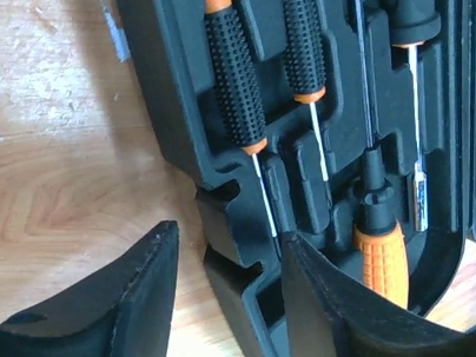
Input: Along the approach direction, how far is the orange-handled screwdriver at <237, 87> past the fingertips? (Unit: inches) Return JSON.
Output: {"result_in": 1.1}
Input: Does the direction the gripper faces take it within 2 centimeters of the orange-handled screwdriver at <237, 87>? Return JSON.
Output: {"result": false}
